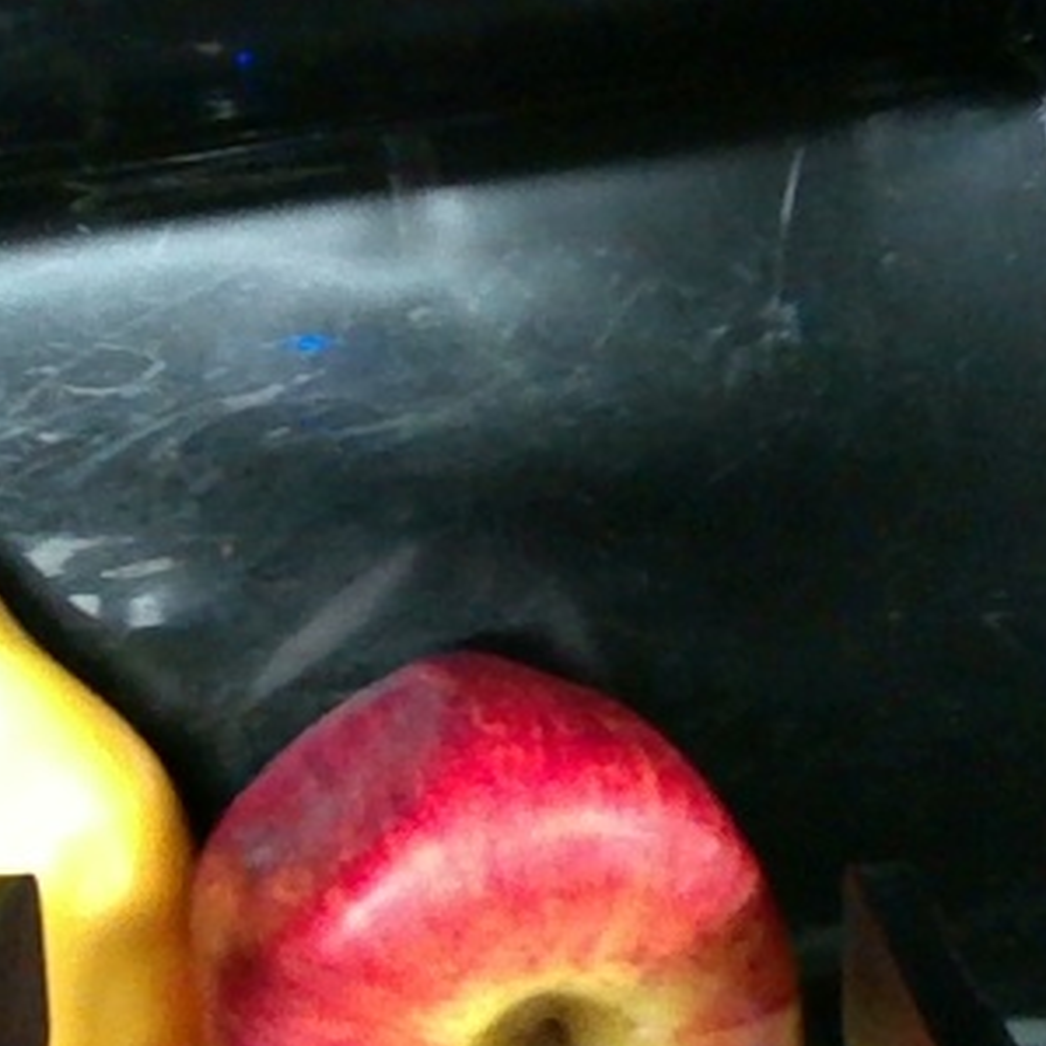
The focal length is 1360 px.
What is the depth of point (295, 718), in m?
0.198
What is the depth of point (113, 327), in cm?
19.0
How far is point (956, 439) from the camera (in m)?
0.211
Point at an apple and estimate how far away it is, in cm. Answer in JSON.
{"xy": [498, 967], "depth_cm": 13.9}
